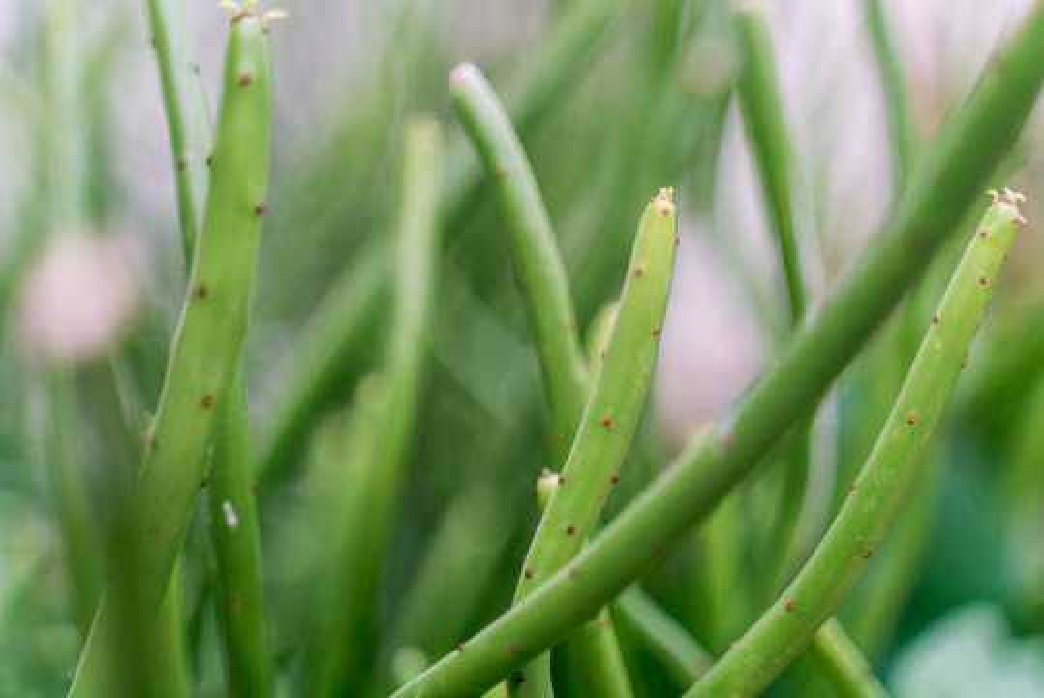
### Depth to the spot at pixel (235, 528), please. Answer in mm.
273

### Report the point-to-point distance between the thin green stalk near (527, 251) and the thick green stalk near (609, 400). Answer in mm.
62

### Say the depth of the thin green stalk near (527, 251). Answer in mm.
296

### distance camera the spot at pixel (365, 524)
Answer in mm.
366

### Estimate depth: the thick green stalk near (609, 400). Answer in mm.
242

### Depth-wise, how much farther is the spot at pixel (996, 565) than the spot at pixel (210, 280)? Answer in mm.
195

